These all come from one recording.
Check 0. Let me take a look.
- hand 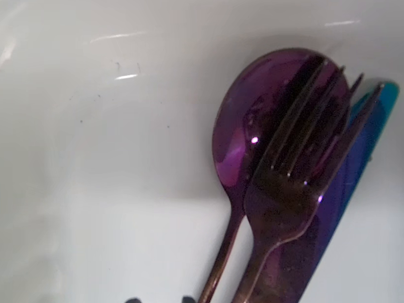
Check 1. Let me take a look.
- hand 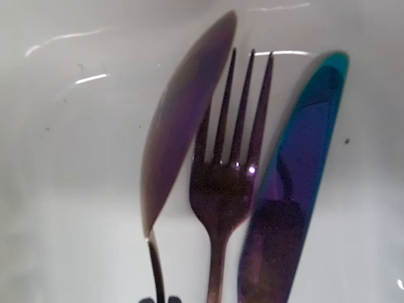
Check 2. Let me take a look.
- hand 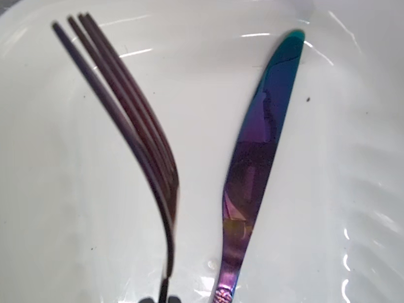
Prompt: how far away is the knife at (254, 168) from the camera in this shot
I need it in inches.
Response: Approximately 6.4 inches

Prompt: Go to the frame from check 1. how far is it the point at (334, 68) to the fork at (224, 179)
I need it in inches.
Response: Approximately 2.0 inches

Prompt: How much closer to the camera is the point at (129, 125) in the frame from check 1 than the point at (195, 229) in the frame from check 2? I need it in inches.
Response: 2.2 inches

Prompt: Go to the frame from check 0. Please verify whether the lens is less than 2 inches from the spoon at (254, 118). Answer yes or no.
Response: No

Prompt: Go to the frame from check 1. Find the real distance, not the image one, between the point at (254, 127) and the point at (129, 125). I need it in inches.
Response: Approximately 1.8 inches

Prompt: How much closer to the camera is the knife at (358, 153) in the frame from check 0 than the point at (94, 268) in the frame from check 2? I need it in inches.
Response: 2.3 inches

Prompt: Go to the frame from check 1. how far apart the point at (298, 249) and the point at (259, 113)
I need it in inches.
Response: Approximately 1.9 inches

